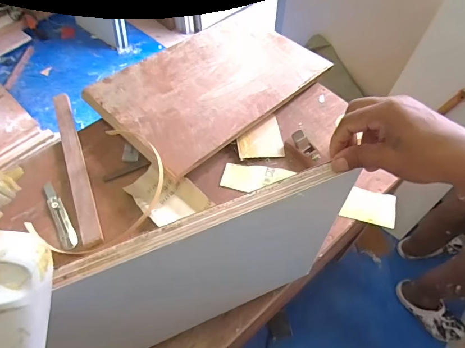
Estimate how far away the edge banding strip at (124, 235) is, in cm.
73.4
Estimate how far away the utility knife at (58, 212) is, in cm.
74.7
